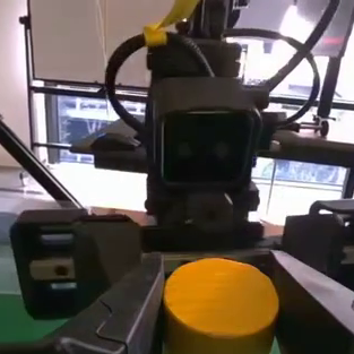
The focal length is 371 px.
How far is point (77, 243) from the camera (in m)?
0.158
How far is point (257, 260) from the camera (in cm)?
17.6
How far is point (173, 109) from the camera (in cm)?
16.8
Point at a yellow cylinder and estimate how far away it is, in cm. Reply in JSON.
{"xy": [219, 328], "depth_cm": 8.4}
